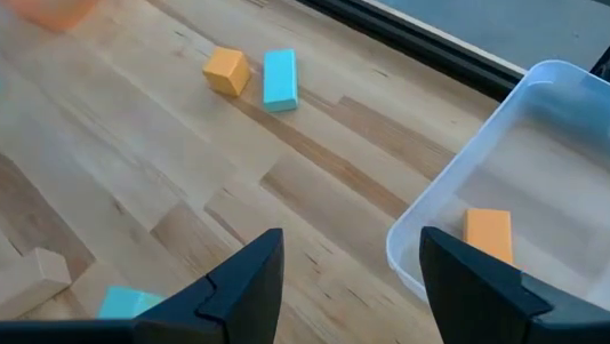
Q1. Checking: how far is point (65, 28) from my camera right now?
A1. Somewhere near 45.6cm.

Q2. Which is nearer to the camera, would you say: point (133, 65) or point (417, 298)?
A2. Should be point (417, 298).

Q3. Judge whether point (532, 298) lies more than 10cm away from the camera. Answer yes or no.
A3. no

Q4. If I'm looking through this camera, how far away is point (88, 177)?
A4. The depth is 35.5cm.

Q5. What's the distance to point (89, 191) from the camera position?
A5. 34.9cm from the camera.

Q6. Tell me how far into the scene point (508, 253) sits, measured from the camera.
A6. 24.4cm from the camera.

Q7. Distance, point (133, 65) to point (532, 298)?
A7. Straight line: 43.9cm.

Q8. Quick check: how far is point (65, 28) from point (417, 298)?
A8. Estimated: 49.3cm.

